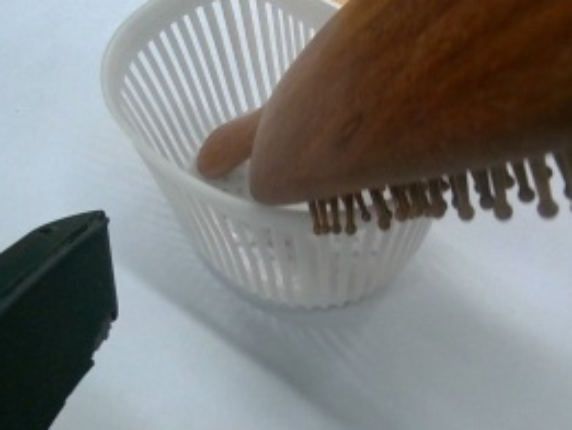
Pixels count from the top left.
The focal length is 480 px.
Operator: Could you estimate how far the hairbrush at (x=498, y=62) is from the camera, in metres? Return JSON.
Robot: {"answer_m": 0.058}
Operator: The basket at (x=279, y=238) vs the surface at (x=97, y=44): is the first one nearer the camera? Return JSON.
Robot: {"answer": true}
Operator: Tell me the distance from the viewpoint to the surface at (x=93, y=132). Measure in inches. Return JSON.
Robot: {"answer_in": 11.4}
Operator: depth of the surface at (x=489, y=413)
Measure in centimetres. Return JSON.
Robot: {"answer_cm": 18.8}
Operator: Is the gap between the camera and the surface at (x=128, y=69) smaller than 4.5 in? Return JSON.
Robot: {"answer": false}
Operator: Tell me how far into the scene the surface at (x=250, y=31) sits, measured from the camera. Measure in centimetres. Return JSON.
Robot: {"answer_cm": 22.0}
